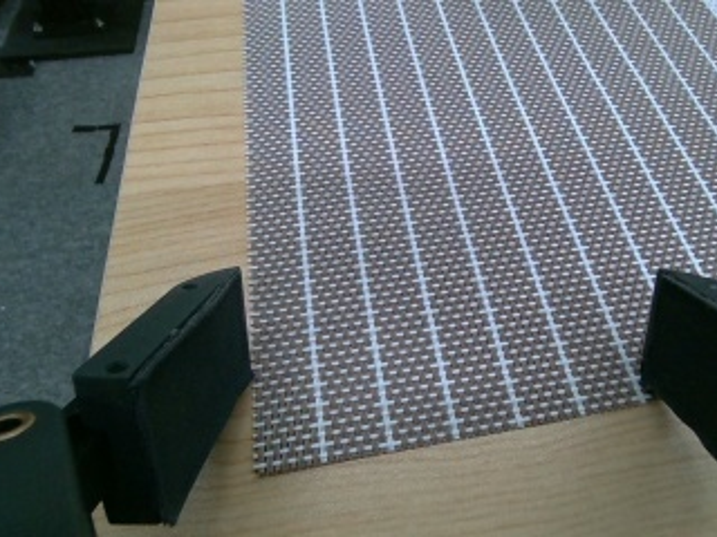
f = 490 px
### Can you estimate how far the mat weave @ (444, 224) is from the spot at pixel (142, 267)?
71 mm

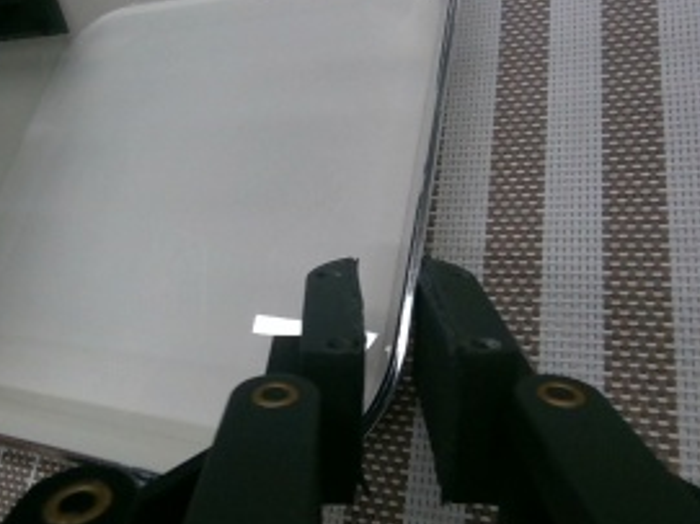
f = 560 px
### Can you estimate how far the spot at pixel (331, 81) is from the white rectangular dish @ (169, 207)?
56 mm

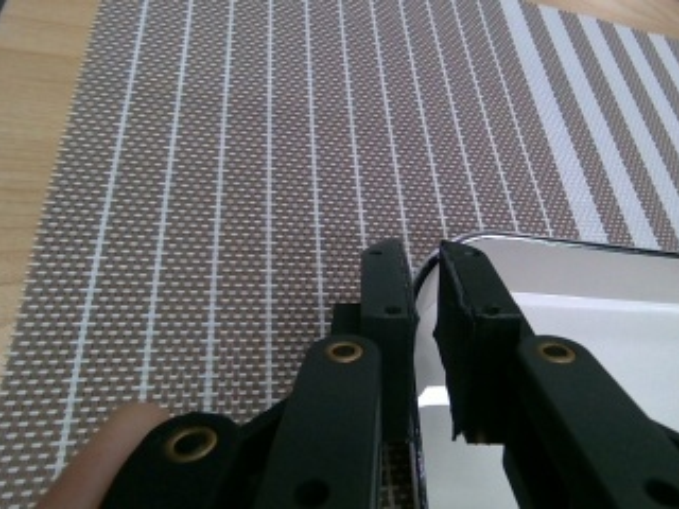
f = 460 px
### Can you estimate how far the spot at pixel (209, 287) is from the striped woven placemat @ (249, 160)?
39 mm

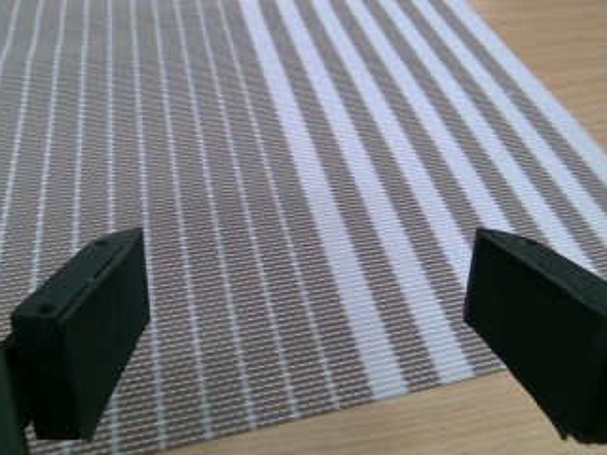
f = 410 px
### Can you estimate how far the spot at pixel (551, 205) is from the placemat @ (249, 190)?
128 mm

